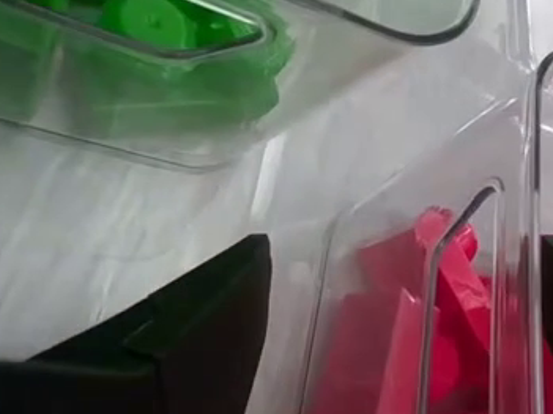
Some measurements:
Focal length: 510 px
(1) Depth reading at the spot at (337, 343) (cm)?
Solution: Approximately 18.1 cm.
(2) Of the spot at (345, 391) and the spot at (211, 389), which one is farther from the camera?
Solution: The spot at (345, 391).
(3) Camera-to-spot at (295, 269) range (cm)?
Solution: Approximately 19.5 cm.
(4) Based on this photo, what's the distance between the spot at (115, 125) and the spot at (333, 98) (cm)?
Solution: Approximately 9.9 cm.
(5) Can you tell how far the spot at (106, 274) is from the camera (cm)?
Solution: Approximately 16.6 cm.
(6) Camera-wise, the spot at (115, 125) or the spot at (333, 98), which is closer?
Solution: The spot at (115, 125).
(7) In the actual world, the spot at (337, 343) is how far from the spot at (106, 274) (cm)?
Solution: Approximately 8.0 cm.
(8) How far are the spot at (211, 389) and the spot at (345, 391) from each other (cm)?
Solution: Approximately 9.8 cm.
